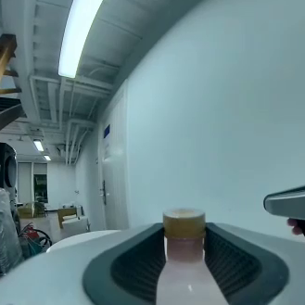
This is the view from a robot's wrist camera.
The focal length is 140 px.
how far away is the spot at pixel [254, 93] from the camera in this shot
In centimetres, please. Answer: Looks like 37.3 centimetres.
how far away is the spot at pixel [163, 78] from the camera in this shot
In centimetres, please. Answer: Looks like 82.3 centimetres.
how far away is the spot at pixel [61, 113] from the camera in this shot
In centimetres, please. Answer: Looks like 205.8 centimetres.
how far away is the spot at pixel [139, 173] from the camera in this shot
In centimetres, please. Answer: Looks like 99.3 centimetres.
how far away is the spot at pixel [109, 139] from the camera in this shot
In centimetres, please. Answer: Looks like 165.2 centimetres.
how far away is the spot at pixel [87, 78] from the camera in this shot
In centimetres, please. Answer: Looks like 147.9 centimetres.
